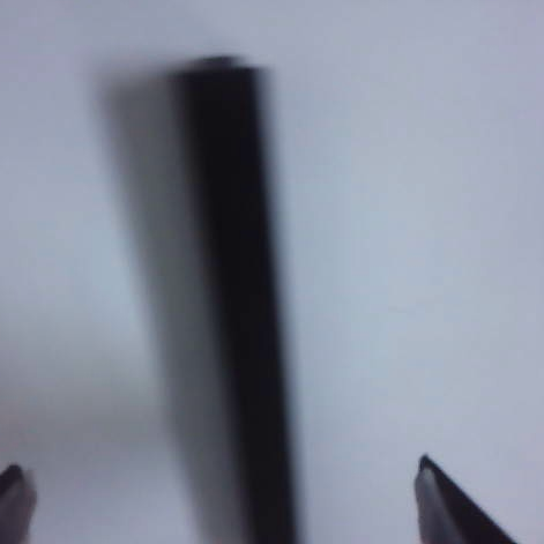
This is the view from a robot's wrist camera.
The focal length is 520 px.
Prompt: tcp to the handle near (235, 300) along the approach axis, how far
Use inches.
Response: The handle near (235, 300): 0.9 in.

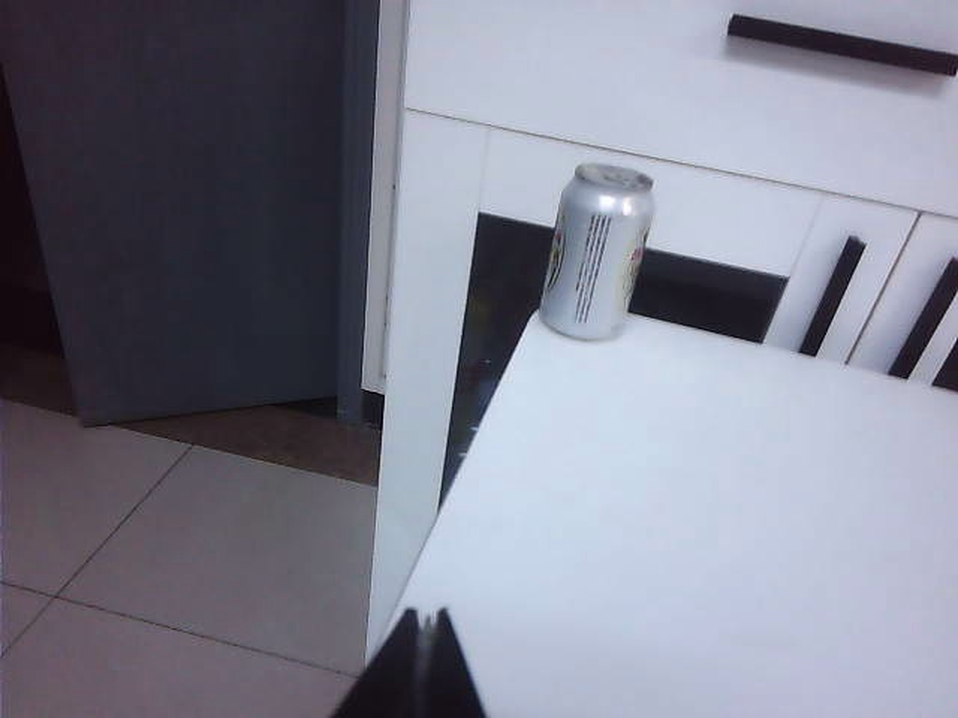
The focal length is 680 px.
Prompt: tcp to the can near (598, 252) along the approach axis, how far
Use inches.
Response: The can near (598, 252): 14.7 in.

